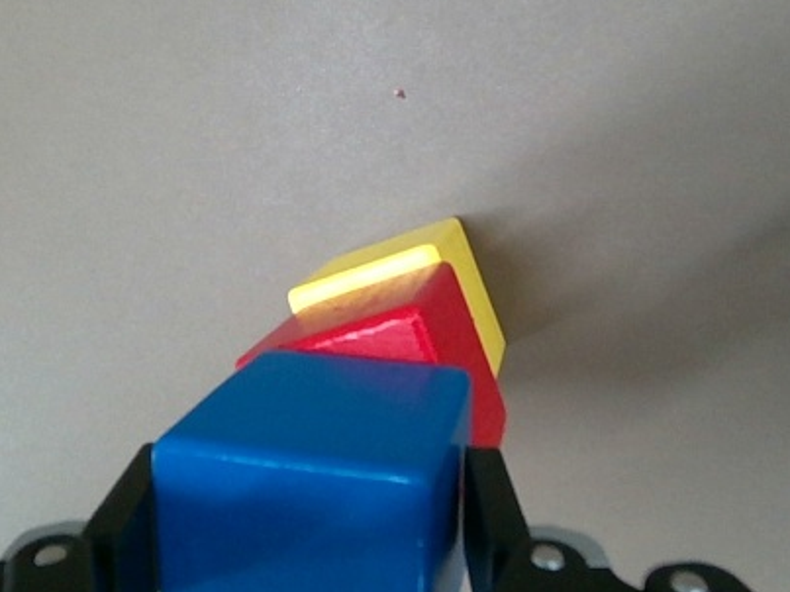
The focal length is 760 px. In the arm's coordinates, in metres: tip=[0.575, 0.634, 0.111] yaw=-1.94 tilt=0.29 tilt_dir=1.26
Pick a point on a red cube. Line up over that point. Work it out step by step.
Red cube: pixel (402, 336)
Going straight down, the gripper lands at: (327, 484)
Gap right in the picture ≈ 0.013 m
Gap up in the picture ≈ 0.028 m
Picture right, in the arm's axes = (cos(yaw), sin(yaw)) = (cos(-1.94), sin(-1.94)) = (-0.361, -0.933)
Picture up, in the arm's axes = (-sin(yaw), cos(yaw)) = (0.933, -0.361)
Move = gap right × picture right + gap up × picture up = 0.013 × (-0.361, -0.933) + 0.028 × (0.933, -0.361) = (0.021, -0.022) m
New position = tip + move = (0.575, 0.634) + (0.021, -0.022) = (0.596, 0.612) m
Distance to move = √(0.021² + (-0.022)²) = 0.030 m
Lined up to begin with (within 0.02 m)? 0.030 ≥ 0.02, so no
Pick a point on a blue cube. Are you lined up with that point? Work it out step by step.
Blue cube: pixel (302, 518)
Going straight down, the gripper lands at: (327, 484)
Gap right in the picture ≈ 0.008 m, after correcting for the viewing angle (in raw pixels, the point is left of the landing spot)
Gap up in the picture ≈ 0.012 m, after correcting for the viewing angle (in raw pixels, the point is below the landing spot)
Picture right, in the arm's axes = (cos(yaw), sin(yaw)) = (cos(-1.94), sin(-1.94)) = (-0.361, -0.933)
Picture up, in the arm's axes = (-sin(yaw), cos(yaw)) = (0.933, -0.361)
Move = gap right × picture right + gap up × picture up = 0.008 × (-0.361, -0.933) + 0.012 × (0.933, -0.361) = (0.008, -0.012) m
New position = tip + move = (0.575, 0.634) + (0.008, -0.012) = (0.583, 0.622) m
Distance to move = √(0.008² + (-0.012)²) = 0.014 m
Lined up (within 0.02 m)? 0.014 < 0.02, so yes
